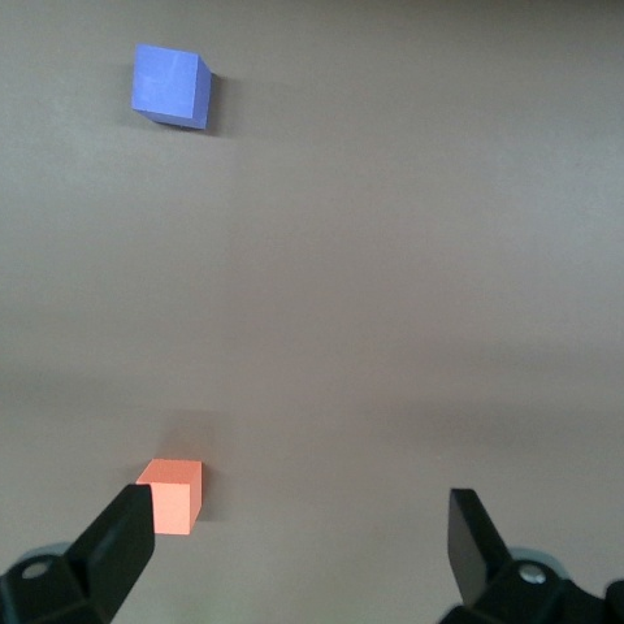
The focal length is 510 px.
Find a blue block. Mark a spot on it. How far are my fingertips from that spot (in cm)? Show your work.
Where the fingertips would meet: at (305, 497), depth ≈ 16.4 cm
Blue block: at (172, 78), depth ≈ 49.4 cm
Forward = object depth - fingertip depth = 49.4 - 16.4 = 33.0 cm
Right of the fingertips ≈ -15.4 cm
Down from the fingertips ≈ -29.2 cm
Distance = sqrt(forward^2 + right^2 + down^2) = sqrt(33.0^2 + (-15.4)^2 + (-29.2)^2) = 46.7 cm
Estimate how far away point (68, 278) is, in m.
0.575
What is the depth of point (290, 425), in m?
0.619
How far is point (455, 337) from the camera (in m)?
0.609
